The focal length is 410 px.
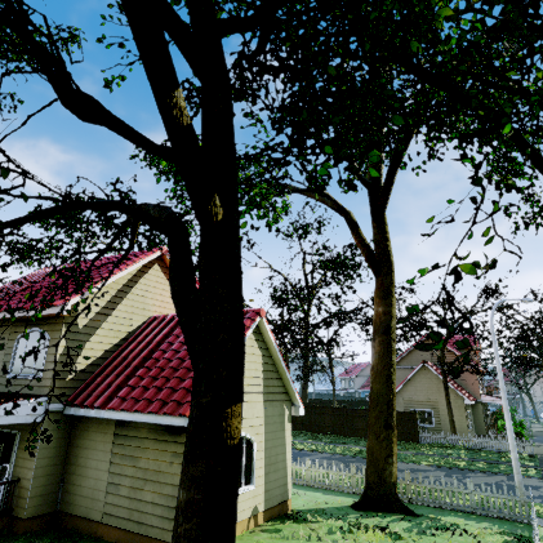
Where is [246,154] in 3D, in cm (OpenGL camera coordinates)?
(-92, 434, -1462)

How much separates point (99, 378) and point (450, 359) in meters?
38.9

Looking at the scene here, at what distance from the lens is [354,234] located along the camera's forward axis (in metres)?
19.8

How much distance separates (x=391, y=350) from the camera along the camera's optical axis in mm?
18056

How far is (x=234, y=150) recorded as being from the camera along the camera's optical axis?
3.86 m

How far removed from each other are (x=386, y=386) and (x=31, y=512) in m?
12.8

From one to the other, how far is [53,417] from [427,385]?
34691 mm

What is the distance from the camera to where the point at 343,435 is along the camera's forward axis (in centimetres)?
3917

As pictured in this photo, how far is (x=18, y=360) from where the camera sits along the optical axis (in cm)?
1466

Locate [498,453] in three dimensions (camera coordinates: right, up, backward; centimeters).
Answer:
(1658, -1303, -3319)

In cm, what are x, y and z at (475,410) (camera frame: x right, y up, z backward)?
(1940, -1295, -4262)

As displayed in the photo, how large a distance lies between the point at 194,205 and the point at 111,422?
39.0ft

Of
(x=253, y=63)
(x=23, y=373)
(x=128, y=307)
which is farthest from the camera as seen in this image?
(x=128, y=307)

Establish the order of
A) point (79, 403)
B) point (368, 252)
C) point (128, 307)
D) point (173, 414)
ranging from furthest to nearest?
1. point (368, 252)
2. point (128, 307)
3. point (79, 403)
4. point (173, 414)

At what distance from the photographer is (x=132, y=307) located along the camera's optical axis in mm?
16585

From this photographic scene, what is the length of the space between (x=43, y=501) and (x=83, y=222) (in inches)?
367

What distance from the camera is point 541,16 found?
3.13 m

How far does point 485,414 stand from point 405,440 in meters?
12.7

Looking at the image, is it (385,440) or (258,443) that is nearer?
(258,443)

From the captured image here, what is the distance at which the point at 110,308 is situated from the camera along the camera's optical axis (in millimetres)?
15636

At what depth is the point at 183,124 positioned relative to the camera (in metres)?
3.08

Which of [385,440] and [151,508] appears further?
[385,440]

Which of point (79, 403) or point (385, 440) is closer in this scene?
point (79, 403)
